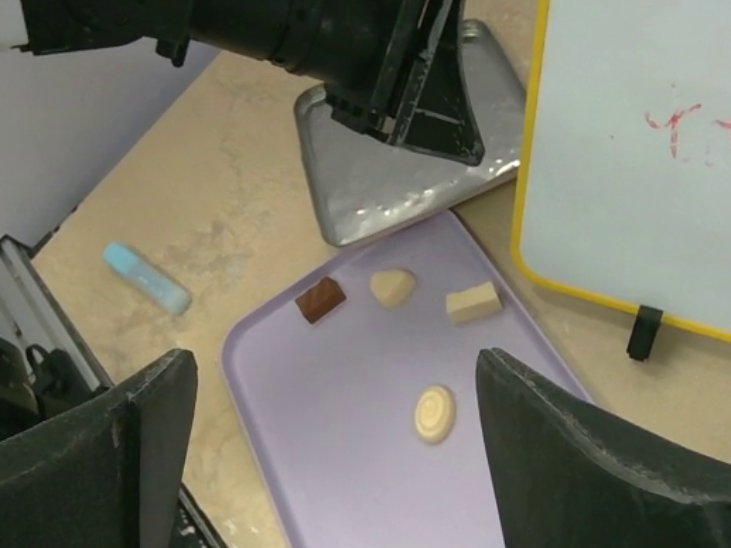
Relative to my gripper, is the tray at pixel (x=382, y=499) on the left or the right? right
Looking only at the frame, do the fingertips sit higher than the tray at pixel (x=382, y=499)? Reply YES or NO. YES
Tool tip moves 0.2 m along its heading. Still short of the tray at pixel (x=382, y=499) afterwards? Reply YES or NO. NO
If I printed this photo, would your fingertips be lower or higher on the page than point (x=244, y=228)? lower
